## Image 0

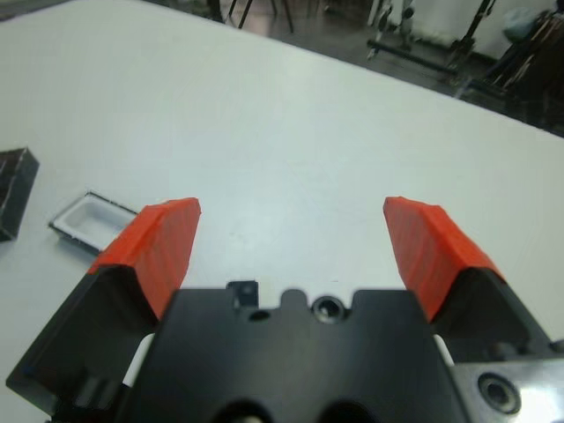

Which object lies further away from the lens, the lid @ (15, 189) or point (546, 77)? That's point (546, 77).
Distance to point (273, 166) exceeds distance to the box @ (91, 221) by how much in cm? About 8 cm.
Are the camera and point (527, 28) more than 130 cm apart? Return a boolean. True
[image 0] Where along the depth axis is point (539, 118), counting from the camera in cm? It's 162 cm away.
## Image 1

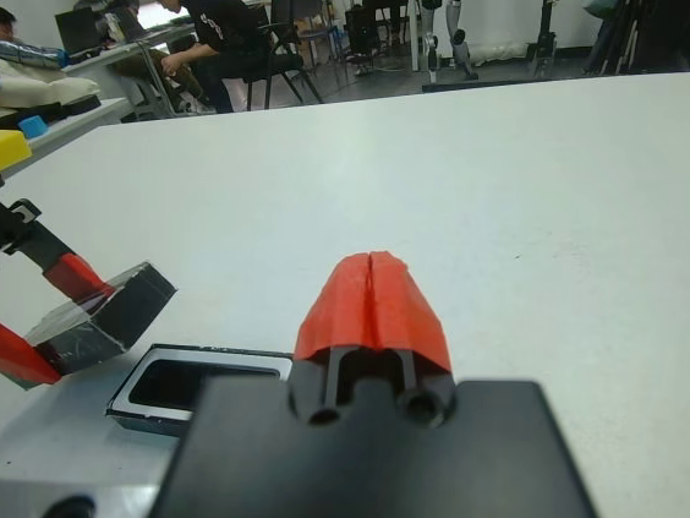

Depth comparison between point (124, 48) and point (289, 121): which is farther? Point (124, 48) is further away.
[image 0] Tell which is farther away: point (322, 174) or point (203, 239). The farther one is point (322, 174).
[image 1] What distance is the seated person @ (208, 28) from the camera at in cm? I'd say 271 cm.
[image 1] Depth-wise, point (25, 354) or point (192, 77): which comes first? Point (25, 354) is nearer the lens.
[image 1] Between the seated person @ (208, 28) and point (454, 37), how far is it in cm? Roughly 174 cm.
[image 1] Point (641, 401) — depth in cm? Maybe 16 cm.
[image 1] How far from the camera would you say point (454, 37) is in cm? Its depth is about 279 cm.
